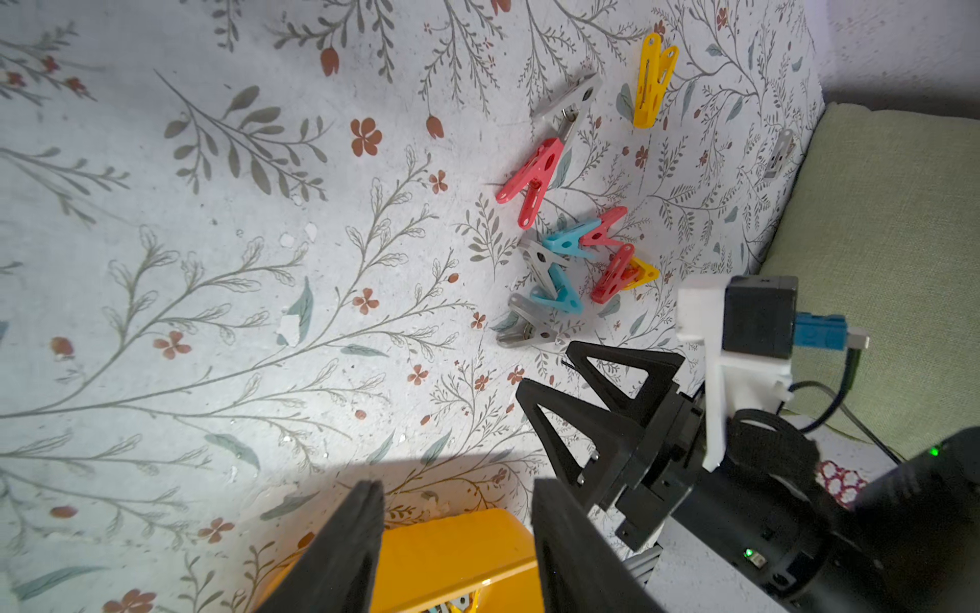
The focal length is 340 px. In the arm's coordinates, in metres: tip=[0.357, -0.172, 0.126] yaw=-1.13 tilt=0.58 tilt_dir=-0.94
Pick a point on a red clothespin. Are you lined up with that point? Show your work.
Red clothespin: pixel (620, 273)
Spot straight below the gripper: (348, 330)
Error right in the image ~ 0.233 m
Error up in the image ~ -0.003 m
Image right, in the arm's axes = (cos(yaw), sin(yaw)) = (cos(-1.13), sin(-1.13)) = (0.427, -0.904)
Image up, in the arm's axes = (-sin(yaw), cos(yaw)) = (0.904, 0.427)
Move = error right * image right + error up * image up = 0.233 * (0.427, -0.904) + (-0.003) * (0.904, 0.427) = (0.097, -0.212) m
New position = tip + move = (0.357, -0.172) + (0.097, -0.212) = (0.454, -0.384) m
Length of the move = sqrt(0.097**2 + (-0.212)**2) = 0.233 m
Lined up (within 0.02 m)? 0.233 >= 0.02, so no
